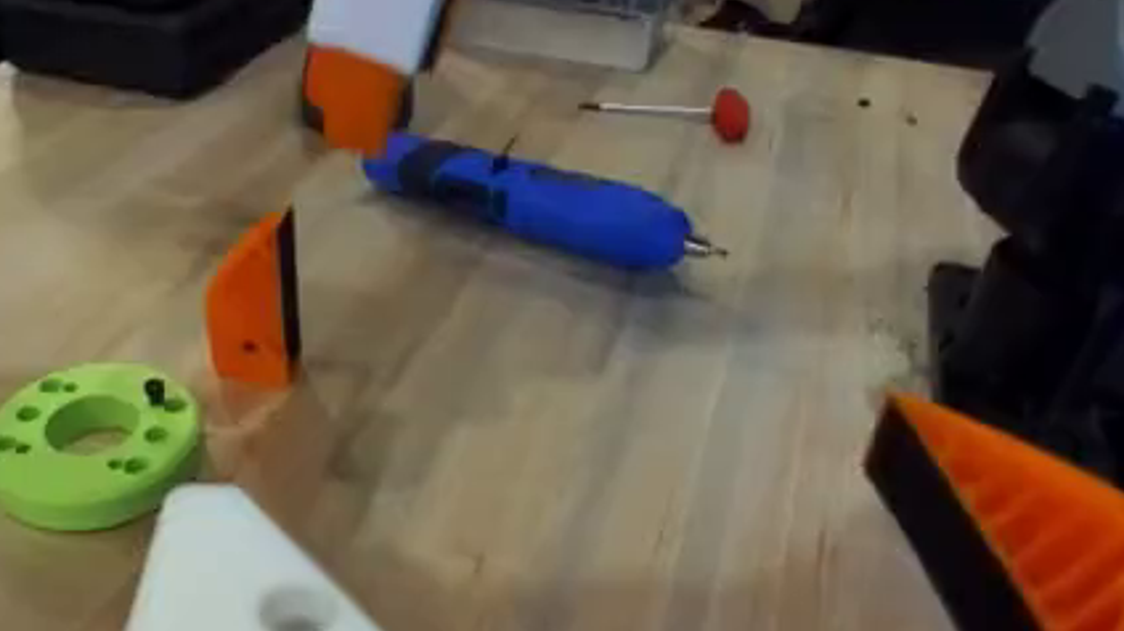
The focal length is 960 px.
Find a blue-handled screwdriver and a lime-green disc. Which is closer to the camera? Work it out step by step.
Blue-handled screwdriver: at (579, 213), depth ≈ 53.7 cm
Lime-green disc: at (91, 438), depth ≈ 42.2 cm
Compare the depths: 42.2 < 53.7
Answer: lime-green disc
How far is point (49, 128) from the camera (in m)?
0.679
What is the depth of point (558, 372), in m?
0.476
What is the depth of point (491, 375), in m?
0.472
